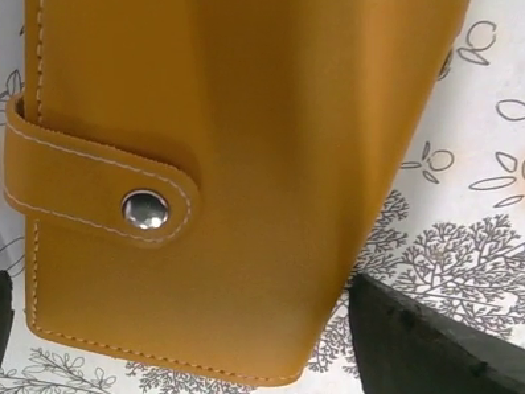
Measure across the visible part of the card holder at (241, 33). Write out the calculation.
Real span ≈ 7.1 cm
Edges: (20, 95), (389, 183)
Span in the image = √((389 − 20)² + (183 − 95)²) = 379 px
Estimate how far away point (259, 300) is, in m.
0.125
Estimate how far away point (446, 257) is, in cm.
14.4
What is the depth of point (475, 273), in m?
0.147
